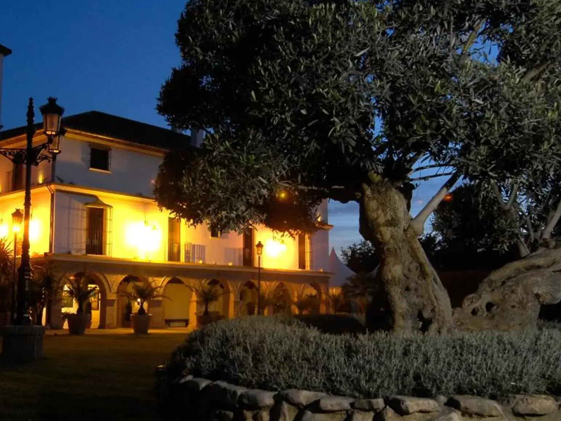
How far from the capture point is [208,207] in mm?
7519

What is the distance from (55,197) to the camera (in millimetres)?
31722

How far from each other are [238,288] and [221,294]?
8.96 feet

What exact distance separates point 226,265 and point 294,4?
3098 centimetres

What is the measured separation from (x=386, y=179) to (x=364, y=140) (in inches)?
30.5

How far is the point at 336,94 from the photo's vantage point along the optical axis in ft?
19.9

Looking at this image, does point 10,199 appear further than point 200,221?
Yes

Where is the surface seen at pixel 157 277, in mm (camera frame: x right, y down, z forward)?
(-5911, 3212, 35081)

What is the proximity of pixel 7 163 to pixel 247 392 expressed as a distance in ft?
104

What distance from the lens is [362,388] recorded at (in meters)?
4.74

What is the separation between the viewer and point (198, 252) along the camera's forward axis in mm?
37258

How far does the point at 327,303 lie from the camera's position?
40.9 m

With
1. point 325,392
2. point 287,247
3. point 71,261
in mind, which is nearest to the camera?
point 325,392

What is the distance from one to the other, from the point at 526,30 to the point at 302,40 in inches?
92.0

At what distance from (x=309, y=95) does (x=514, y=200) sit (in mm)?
3737

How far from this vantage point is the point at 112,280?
3296cm

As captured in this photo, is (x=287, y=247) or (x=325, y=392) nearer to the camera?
(x=325, y=392)

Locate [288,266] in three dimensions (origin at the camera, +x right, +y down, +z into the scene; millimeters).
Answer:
(422, 3141, 41318)

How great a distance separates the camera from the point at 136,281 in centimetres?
3491

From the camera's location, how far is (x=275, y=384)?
5000 mm

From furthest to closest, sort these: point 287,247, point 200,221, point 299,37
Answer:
1. point 287,247
2. point 200,221
3. point 299,37

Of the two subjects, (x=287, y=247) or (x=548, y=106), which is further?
(x=287, y=247)

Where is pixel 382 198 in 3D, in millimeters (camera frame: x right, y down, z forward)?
(1003, -124, 7429)
